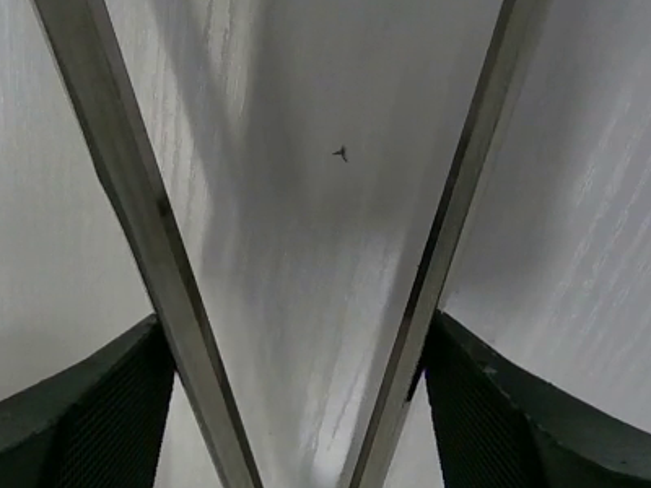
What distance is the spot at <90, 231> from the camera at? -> around 15.5 cm
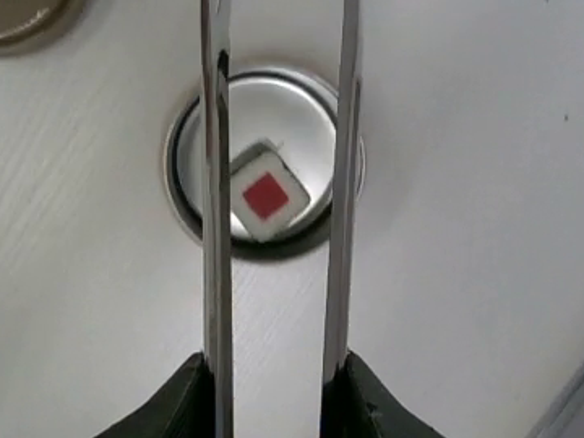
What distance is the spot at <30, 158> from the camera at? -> around 38.1 cm
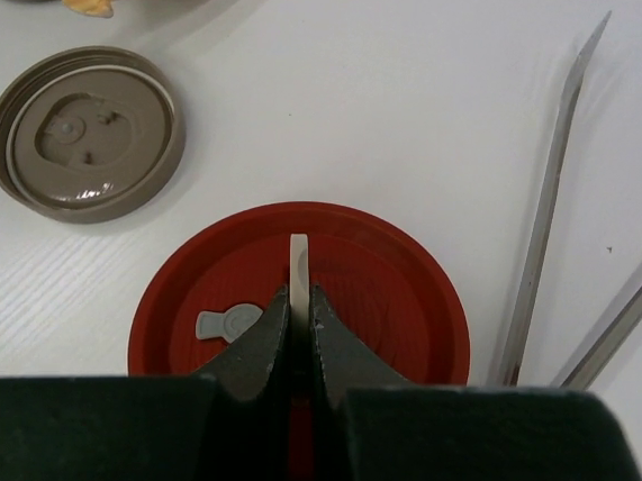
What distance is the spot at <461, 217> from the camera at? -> around 26.5 cm
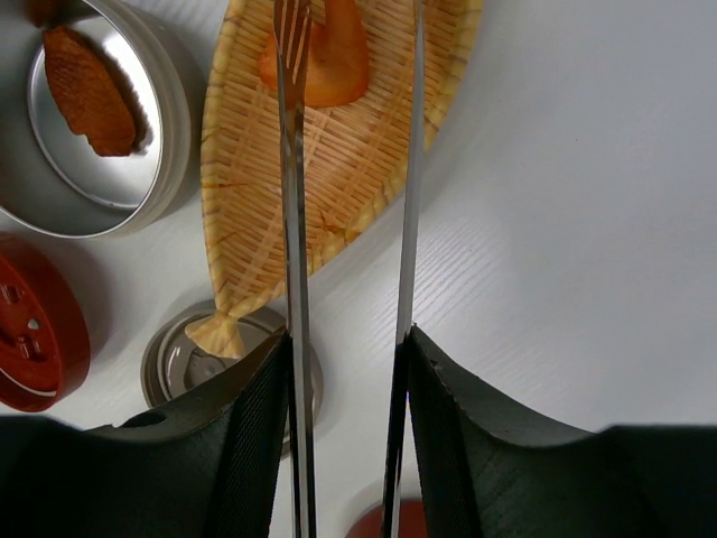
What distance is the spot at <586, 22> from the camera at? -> around 20.3 cm
